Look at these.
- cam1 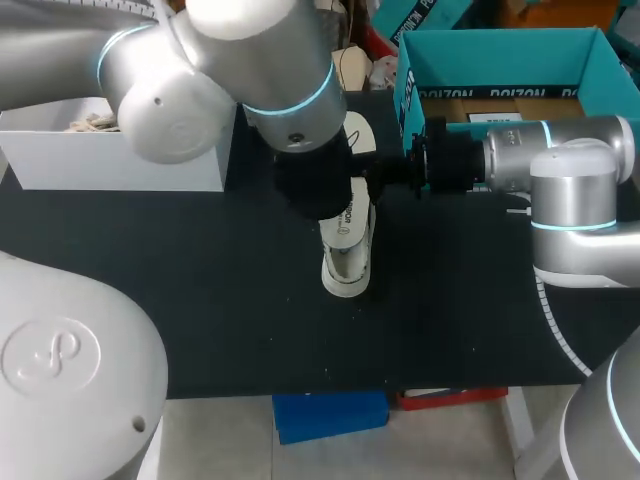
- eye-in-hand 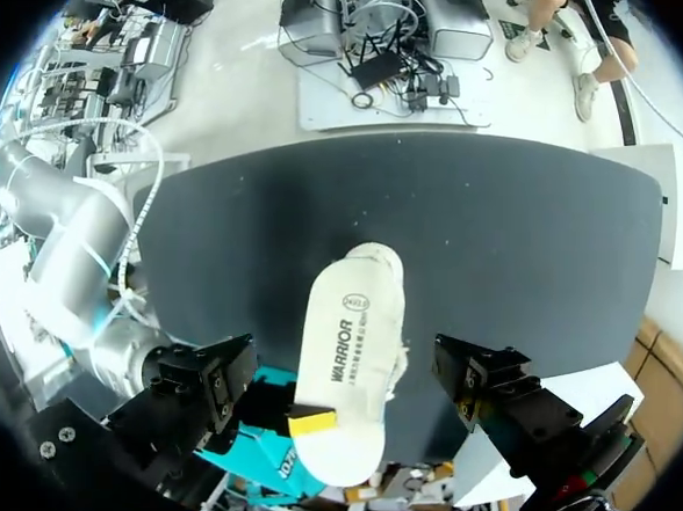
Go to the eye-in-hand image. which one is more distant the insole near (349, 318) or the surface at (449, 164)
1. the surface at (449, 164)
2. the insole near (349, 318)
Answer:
1. the surface at (449, 164)
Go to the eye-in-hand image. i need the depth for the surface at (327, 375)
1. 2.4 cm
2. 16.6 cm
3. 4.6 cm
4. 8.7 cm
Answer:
2. 16.6 cm
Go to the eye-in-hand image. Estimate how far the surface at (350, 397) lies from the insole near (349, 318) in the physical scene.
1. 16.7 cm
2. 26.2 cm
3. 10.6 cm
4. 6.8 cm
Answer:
4. 6.8 cm
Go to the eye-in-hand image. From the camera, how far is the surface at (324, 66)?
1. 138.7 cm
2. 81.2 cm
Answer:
2. 81.2 cm
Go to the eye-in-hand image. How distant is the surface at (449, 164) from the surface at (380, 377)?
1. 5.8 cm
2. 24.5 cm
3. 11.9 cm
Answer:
2. 24.5 cm
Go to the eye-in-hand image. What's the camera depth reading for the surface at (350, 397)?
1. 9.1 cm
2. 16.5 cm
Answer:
2. 16.5 cm
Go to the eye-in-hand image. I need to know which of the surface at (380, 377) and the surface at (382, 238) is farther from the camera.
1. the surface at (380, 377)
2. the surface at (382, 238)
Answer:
2. the surface at (382, 238)
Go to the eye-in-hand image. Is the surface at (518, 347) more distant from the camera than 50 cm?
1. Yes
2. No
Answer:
2. No
